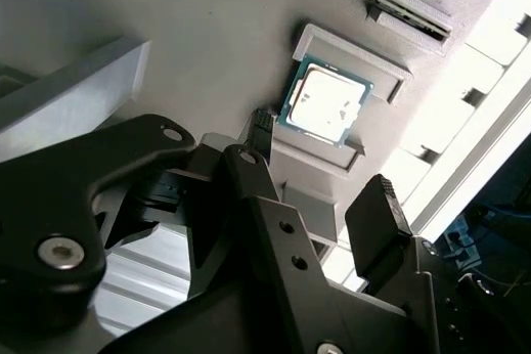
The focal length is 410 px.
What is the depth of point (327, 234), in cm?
22.1
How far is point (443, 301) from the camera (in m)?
0.100
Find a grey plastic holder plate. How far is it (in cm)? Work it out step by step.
Location: (390, 79)
Opposite edges: (300, 40), (404, 88)
Apparent size = √((404 − 300)² + (88 − 40)²) = 115 px
True size ≈ 5.6 cm
Distance = focal length × true size / apparent size = 410 × 5.6 / 115 = 20.0 cm
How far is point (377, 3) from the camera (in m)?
0.185
